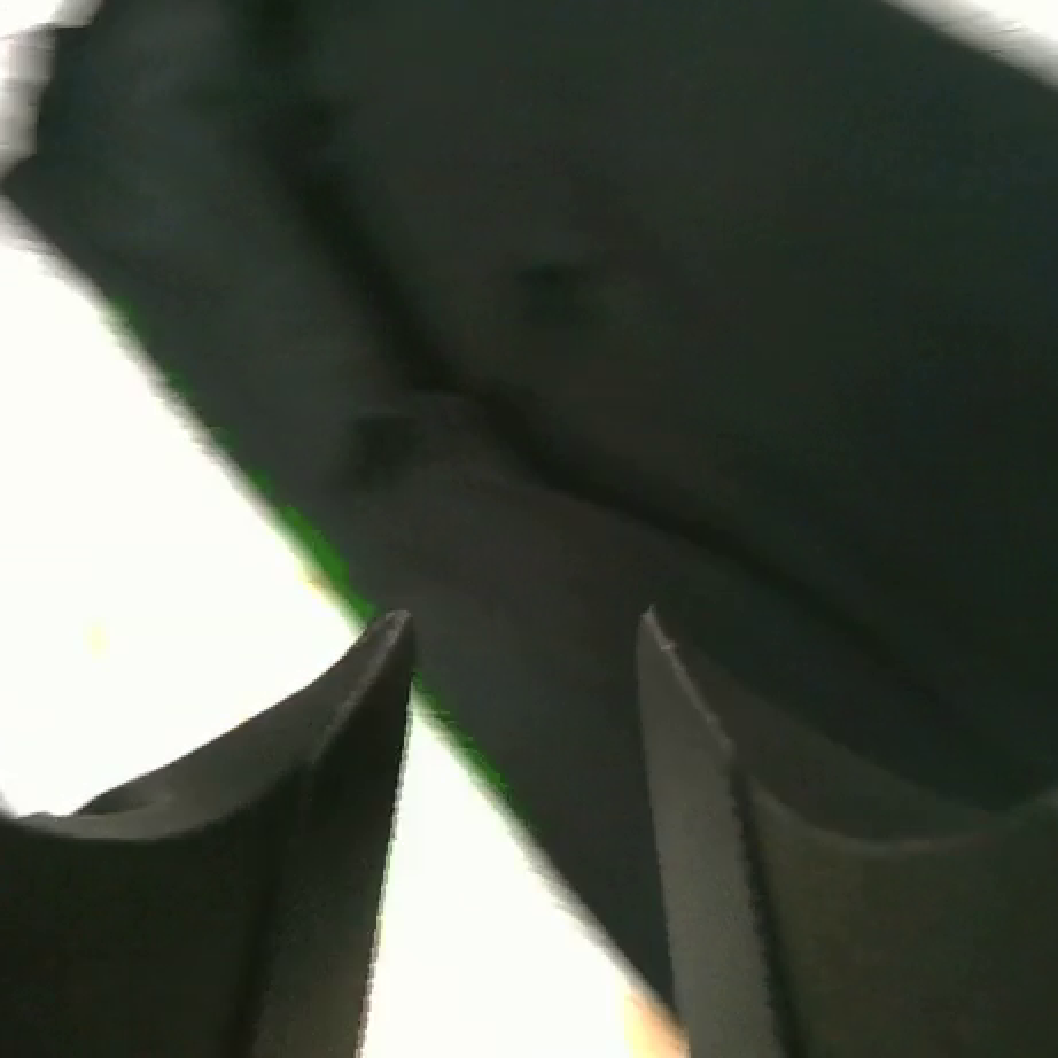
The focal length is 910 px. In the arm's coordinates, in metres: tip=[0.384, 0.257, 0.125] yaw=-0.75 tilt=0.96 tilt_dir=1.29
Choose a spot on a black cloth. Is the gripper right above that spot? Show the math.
Black cloth: at (611, 288)
Where the gripper would land: (748, 572)
Error right in the image ~ -0.040 m
Error up in the image ~ 0.079 m
Image right, in the arm's axes = (cos(yaw), sin(yaw)) = (cos(-0.75), sin(-0.75)) = (0.732, -0.682)
Image up, in the arm's axes = (-sin(yaw), cos(yaw)) = (0.682, 0.732)
Move = error right * image right + error up * image up = -0.040 * (0.732, -0.682) + 0.079 * (0.682, 0.732) = (0.025, 0.085) m
New position = tip + move = (0.384, 0.257) + (0.025, 0.085) = (0.409, 0.342) m
Length of the move = sqrt(0.025**2 + 0.085**2) = 0.089 m
Lined up (within 0.02 m)? 0.089 >= 0.02, so no
